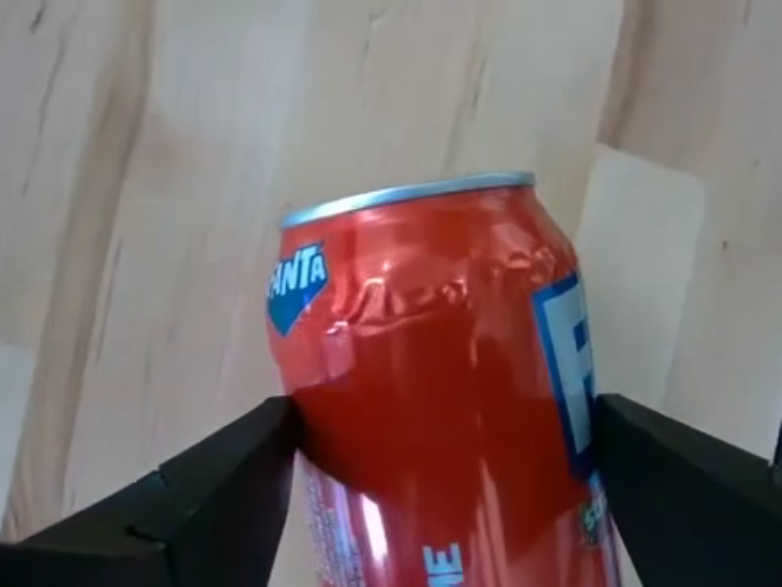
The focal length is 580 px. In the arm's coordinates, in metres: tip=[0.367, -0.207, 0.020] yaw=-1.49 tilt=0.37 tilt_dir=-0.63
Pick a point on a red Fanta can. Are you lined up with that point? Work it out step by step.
Red Fanta can: at (428, 391)
Going straight down, the gripper lands at: (448, 424)
Error right in the image: about -0.010 m
Error up in the image: about 0.011 m
Image right, in the arm's axes = (cos(yaw), sin(yaw)) = (cos(-1.49), sin(-1.49)) = (0.081, -0.997)
Image up, in the arm's axes = (-sin(yaw), cos(yaw)) = (0.997, 0.081)
Move = error right * image right + error up * image up = -0.010 * (0.081, -0.997) + 0.011 * (0.997, 0.081) = (0.010, 0.011) m
Target = tip + move = (0.367, -0.207) + (0.010, 0.011) = (0.377, -0.196) m
Distance to move = sqrt(0.010^2 + 0.011^2) = 0.015 m
Lined up (within 0.02 m)? 0.015 < 0.02, so yes
